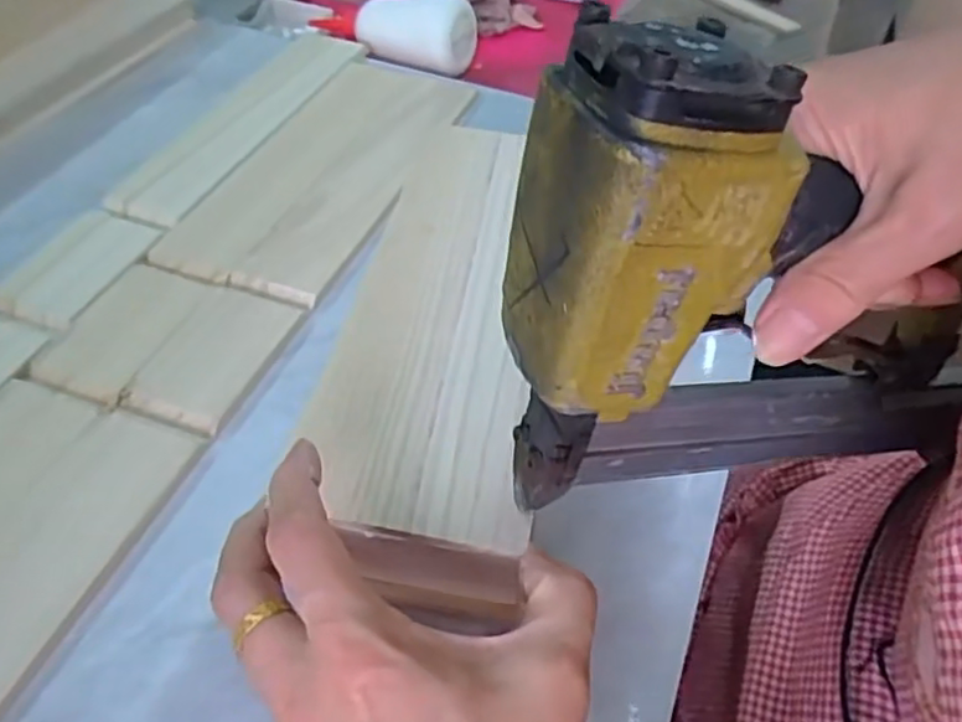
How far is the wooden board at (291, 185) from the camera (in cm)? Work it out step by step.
Endpoints: (150, 262), (471, 86)
Real size ≈ 25.9 cm
Apparent size = √((471 − 150)² + (262 − 86)²) = 366 px
Focal length ≈ 760 px
Depth = focal length × real size / apparent size = 760 × 25.9 / 366 = 53.8 cm
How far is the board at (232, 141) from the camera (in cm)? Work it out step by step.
Endpoints: (131, 218), (331, 38)
Real size ≈ 20.4 cm
Apparent size = √((331 − 131)² + (218 − 38)²) = 269 px
Depth = focal length × real size / apparent size = 760 × 20.4 / 269 = 57.6 cm
